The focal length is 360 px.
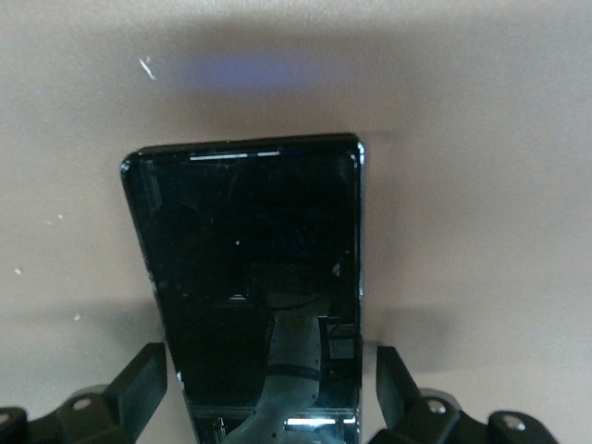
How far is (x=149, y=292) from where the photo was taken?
0.441ft

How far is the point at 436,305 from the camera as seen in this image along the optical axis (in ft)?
0.45

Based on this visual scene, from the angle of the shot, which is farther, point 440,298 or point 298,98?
point 440,298

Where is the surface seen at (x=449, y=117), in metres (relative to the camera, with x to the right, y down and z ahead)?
(0.045, -0.032, 0.106)

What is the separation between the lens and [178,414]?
0.539 feet

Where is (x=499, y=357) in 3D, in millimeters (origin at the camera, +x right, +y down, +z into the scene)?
(84, 56, 148)

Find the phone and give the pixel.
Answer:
(254, 288)

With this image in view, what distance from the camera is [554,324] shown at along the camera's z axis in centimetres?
14.0

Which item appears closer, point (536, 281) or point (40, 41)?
point (40, 41)

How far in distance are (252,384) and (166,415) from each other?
59 millimetres

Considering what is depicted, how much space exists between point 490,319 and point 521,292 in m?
0.01

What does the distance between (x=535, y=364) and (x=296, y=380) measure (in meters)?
0.10

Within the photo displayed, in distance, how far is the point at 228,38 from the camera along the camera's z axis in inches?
3.84

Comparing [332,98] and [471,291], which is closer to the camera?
[332,98]

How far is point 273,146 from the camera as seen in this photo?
0.333ft

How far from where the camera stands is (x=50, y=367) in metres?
0.15

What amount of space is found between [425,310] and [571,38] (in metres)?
0.10

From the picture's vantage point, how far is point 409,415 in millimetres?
101
